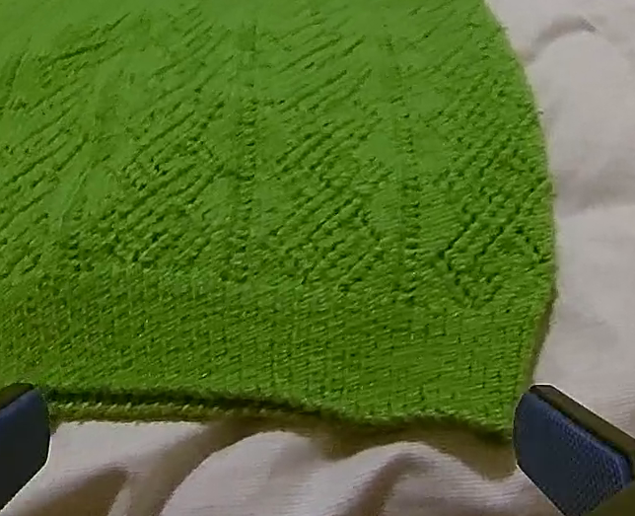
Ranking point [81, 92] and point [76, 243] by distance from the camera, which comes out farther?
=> point [81, 92]
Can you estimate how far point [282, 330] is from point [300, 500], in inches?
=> 2.4 in
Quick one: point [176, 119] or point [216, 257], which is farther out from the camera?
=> point [176, 119]
